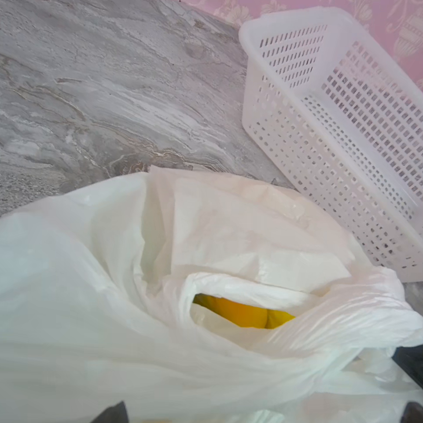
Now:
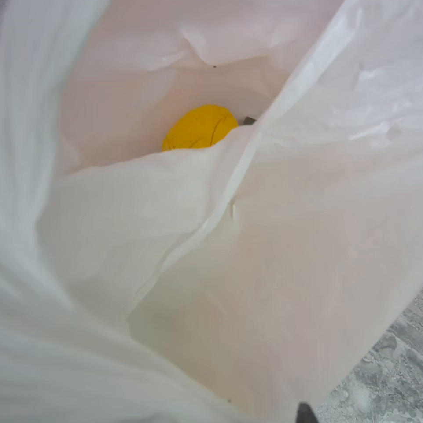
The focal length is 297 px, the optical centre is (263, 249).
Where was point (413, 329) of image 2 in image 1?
hidden
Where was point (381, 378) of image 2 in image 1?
out of view
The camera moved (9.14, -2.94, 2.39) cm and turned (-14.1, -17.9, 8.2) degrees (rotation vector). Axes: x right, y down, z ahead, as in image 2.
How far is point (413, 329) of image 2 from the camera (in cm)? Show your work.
Same point in image 1: hidden, so can't triangulate
Depth ≈ 26.7 cm
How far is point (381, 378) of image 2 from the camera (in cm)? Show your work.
Same point in image 1: out of view, so can't triangulate
Depth ≈ 25.4 cm
